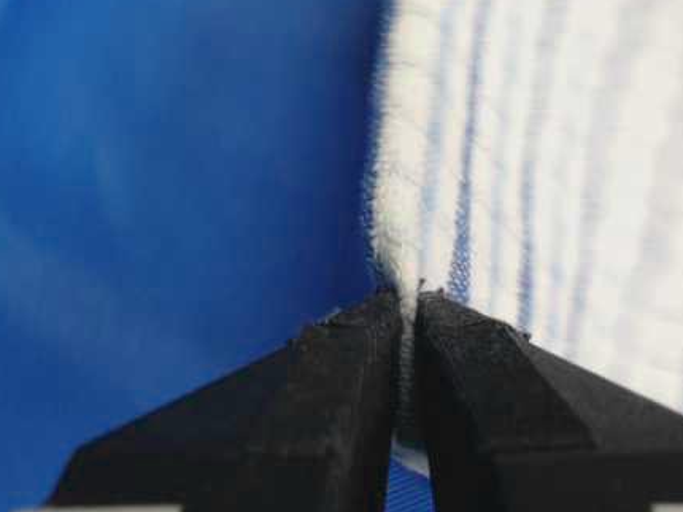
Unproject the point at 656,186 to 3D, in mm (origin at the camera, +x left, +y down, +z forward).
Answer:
(-81, -18, 259)

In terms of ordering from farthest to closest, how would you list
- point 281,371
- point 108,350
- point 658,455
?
point 108,350, point 281,371, point 658,455

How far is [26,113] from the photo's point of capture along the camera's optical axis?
26.2 cm

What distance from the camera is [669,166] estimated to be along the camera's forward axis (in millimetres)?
260

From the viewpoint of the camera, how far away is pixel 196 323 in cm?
25.5

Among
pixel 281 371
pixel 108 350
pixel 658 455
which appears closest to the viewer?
pixel 658 455

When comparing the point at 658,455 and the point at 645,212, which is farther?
the point at 645,212

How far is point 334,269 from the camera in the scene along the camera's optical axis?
0.259 metres

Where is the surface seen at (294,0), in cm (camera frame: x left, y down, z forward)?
(1.2, -6.8, 27.1)

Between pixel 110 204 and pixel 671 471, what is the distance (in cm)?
20.3

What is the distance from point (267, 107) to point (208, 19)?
0.093 ft

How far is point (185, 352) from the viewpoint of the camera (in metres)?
0.253

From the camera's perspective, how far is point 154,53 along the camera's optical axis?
0.876 feet

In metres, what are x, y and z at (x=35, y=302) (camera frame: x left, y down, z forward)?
(0.076, 0.012, 0.253)

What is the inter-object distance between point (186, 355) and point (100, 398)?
2.3 centimetres

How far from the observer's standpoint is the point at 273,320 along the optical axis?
25.6 centimetres

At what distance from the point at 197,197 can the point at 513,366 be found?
164mm

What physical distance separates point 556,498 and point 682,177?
0.205m

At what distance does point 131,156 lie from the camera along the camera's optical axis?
0.262m

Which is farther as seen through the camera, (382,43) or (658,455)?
(382,43)

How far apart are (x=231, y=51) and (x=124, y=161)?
4.0cm

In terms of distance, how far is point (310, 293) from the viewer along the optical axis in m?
0.257
